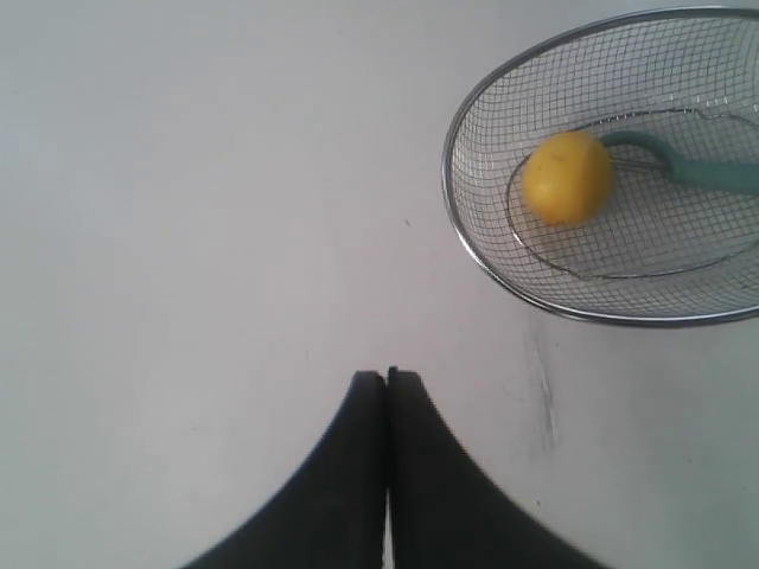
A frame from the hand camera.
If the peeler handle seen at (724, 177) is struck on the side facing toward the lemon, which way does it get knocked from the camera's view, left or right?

Right.

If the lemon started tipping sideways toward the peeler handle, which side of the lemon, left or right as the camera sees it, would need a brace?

Right.

